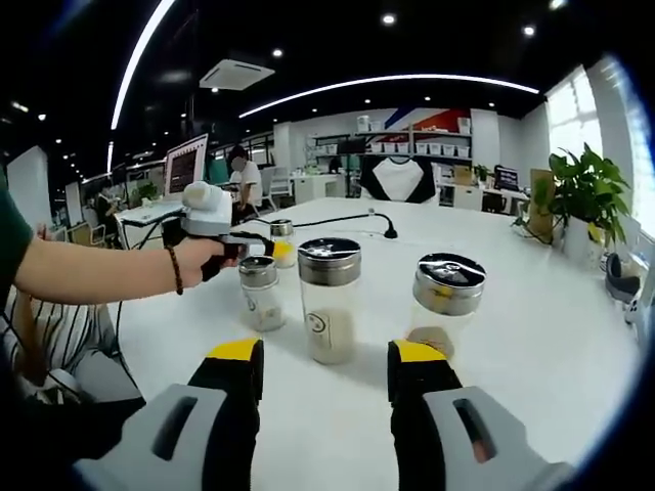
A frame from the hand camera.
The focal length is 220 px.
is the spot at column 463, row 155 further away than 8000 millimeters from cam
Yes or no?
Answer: No
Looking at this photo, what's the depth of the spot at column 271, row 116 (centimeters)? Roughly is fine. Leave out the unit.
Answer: 544
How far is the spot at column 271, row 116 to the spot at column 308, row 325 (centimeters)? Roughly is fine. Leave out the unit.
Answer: 672
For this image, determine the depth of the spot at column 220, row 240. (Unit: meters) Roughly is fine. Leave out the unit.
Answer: 0.28
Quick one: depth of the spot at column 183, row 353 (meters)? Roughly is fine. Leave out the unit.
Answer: 0.20
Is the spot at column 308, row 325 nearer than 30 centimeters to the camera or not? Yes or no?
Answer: Yes
